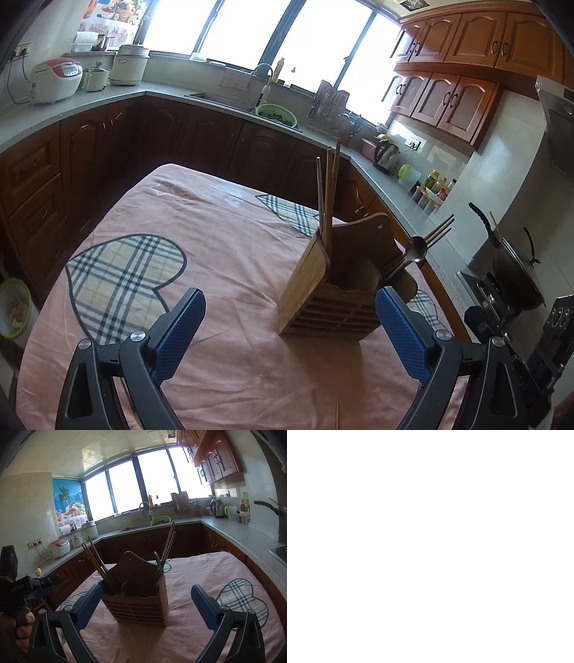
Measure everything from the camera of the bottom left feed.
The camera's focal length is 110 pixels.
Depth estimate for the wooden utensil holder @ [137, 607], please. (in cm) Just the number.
21.6

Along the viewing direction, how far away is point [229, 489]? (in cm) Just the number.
99.0

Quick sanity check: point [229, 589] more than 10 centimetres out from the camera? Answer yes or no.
yes

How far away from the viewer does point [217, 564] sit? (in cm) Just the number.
39.9

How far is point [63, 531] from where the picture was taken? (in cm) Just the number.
143.4

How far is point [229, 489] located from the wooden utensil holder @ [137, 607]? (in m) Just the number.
1.719

